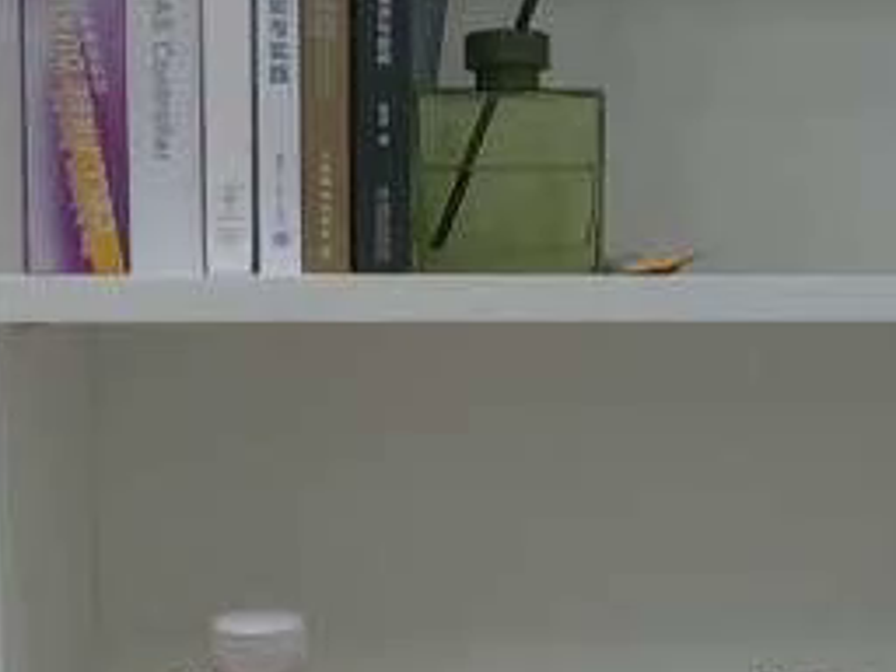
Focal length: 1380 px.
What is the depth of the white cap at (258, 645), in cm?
56.1
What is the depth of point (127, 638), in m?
0.78
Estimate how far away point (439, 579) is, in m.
0.79
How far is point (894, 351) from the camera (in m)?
0.80
